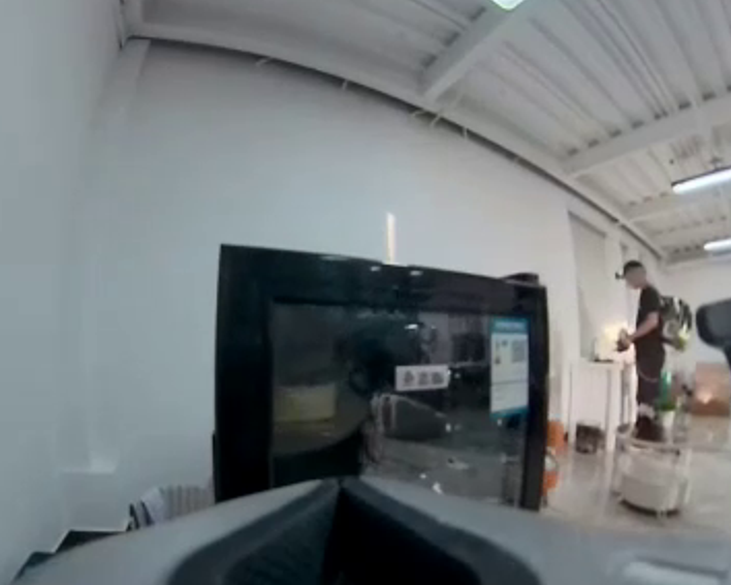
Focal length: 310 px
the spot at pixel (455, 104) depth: 2.58 m
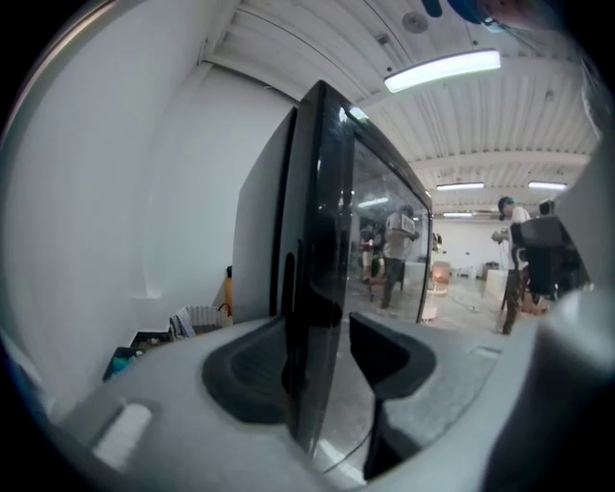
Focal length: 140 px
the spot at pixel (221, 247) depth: 1.23 m
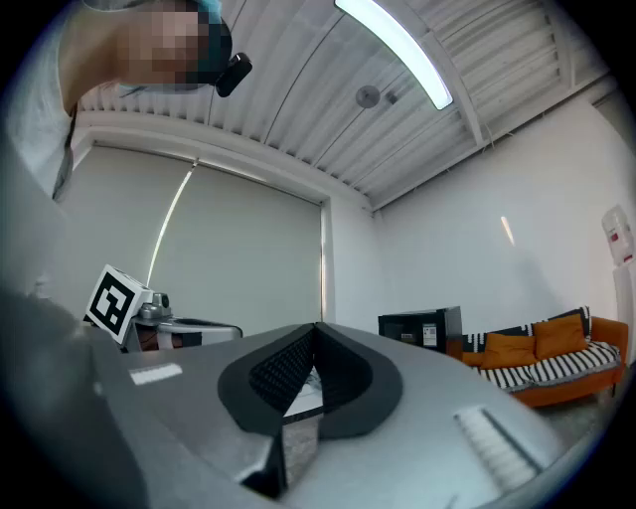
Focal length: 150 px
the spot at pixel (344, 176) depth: 2.38 m
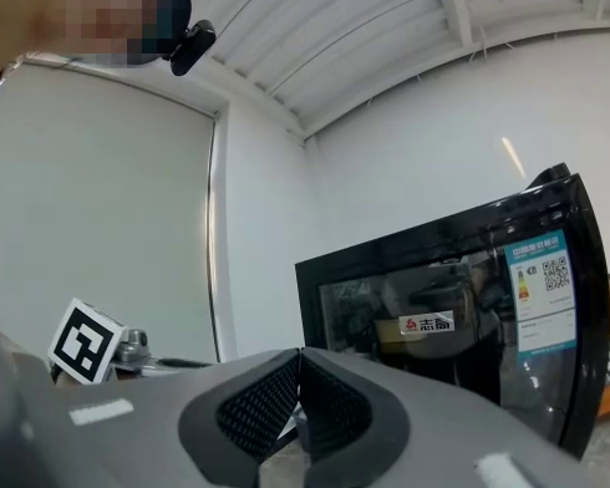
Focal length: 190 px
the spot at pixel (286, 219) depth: 1.61 m
